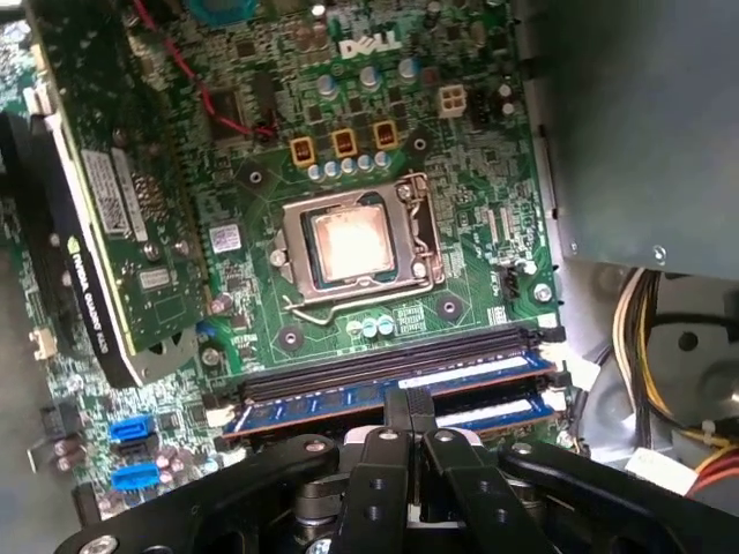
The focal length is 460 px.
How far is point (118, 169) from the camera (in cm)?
15.4
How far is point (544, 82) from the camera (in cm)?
20.2
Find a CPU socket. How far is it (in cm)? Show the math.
Location: (363, 242)
Opposite edges: (280, 270), (437, 232)
Size in pixels = √((437 − 280)² + (270 − 232)²) = 162 px
Real size ≈ 7.3 cm
Distance from the camera = focal length × real size ÷ size in pixels = 460 × 7.3 ÷ 162 = 20.7 cm
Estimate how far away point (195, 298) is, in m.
0.190
